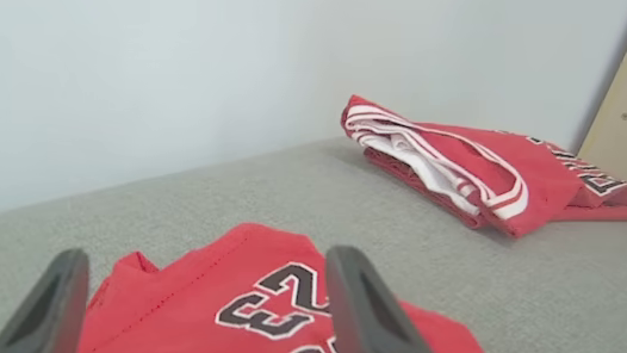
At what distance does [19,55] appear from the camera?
0.446m

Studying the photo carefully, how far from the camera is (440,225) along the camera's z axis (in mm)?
420

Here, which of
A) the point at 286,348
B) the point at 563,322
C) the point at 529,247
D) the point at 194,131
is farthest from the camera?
the point at 194,131

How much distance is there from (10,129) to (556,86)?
946 millimetres

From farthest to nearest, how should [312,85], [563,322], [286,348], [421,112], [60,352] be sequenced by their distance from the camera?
1. [421,112]
2. [312,85]
3. [563,322]
4. [286,348]
5. [60,352]

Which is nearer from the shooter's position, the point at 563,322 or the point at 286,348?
the point at 286,348

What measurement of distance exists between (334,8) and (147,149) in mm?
264

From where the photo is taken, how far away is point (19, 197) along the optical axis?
1.605 ft

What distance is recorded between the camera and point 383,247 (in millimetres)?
373

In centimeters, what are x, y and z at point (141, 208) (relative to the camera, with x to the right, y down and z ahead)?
(-10.7, 1.9, 35.1)

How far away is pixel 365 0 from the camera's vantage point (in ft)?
2.314

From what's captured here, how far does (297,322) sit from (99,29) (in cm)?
40.4

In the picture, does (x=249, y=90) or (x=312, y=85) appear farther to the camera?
(x=312, y=85)

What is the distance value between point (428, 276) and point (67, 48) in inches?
13.44

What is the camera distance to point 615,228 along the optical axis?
1.684ft

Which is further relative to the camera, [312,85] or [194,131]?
[312,85]

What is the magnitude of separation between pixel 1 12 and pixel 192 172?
19.4 centimetres

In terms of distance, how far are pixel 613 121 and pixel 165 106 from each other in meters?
0.860

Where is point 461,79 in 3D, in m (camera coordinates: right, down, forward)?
(0.207, -0.136, 0.911)

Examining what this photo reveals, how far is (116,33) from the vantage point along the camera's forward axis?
0.501 meters

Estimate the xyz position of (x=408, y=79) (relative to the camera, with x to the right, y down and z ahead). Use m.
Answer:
(0.120, -0.126, 0.824)

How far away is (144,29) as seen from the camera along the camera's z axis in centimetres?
52.0

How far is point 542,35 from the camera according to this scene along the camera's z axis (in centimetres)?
101.0
